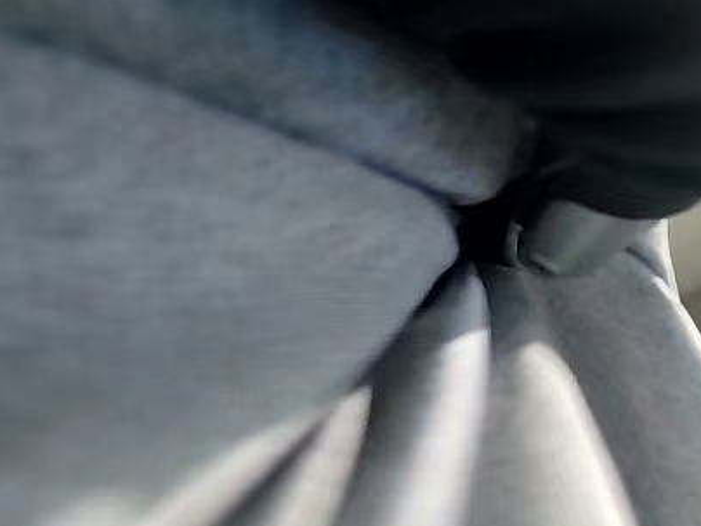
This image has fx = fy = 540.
Operator: Is the separation between pixel <528, 91> and the camera under 3.9 cm?
Robot: nope
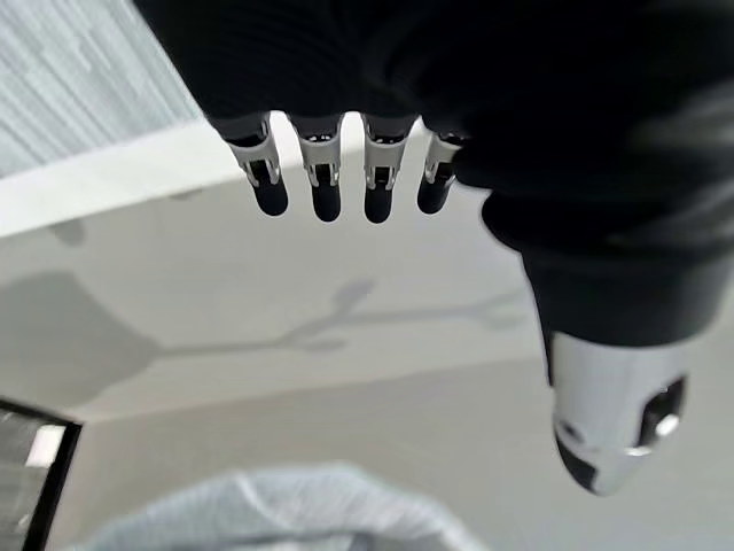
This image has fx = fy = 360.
Operator: Is the separation between pixel <555, 470> and the camera under 100 cm?
Robot: yep
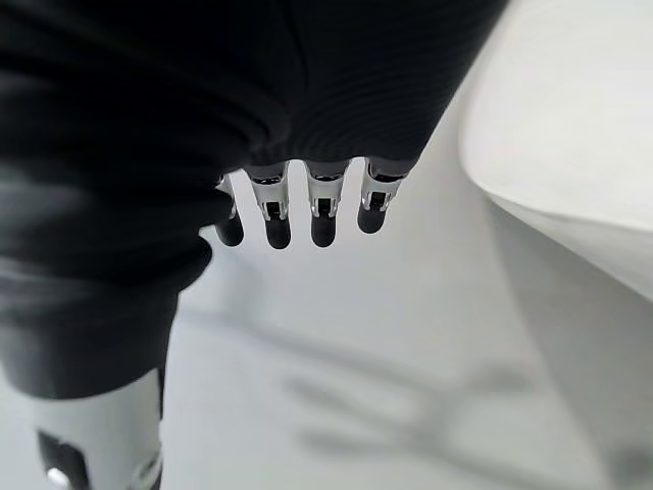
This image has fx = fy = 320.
Operator: Is the separation between pixel <530, 329> and the camera under 20 cm?
Robot: nope
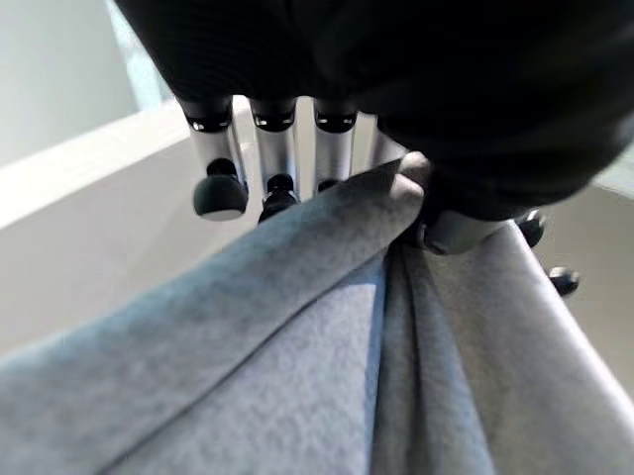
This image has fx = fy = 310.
Operator: Is the separation between pixel <415, 252> and the camera under 30 cm?
Robot: yep
